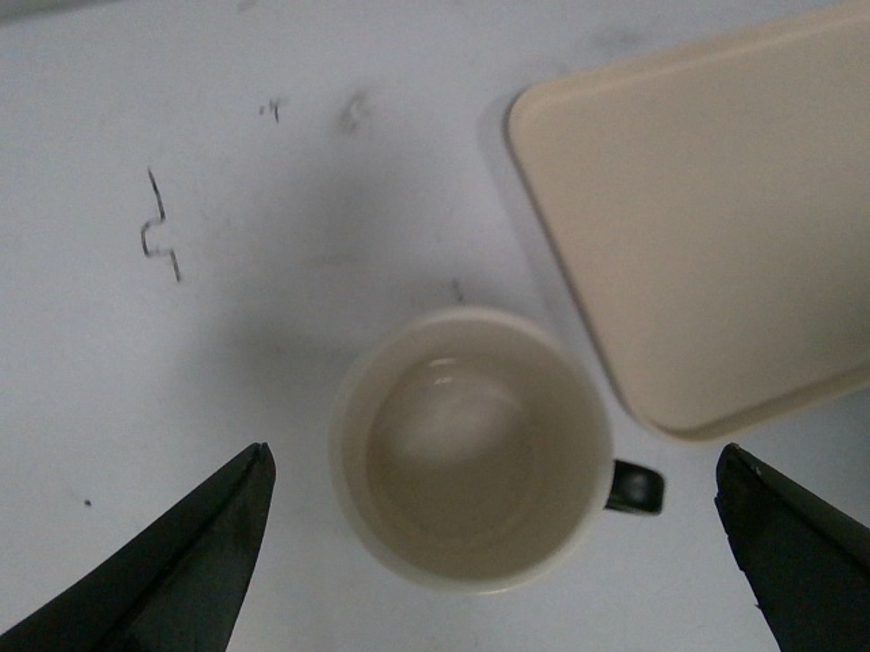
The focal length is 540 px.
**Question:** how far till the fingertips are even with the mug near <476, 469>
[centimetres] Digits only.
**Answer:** 11.4

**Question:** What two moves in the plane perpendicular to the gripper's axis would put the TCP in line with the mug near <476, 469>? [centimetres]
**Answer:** 1.1 right and 11.5 down

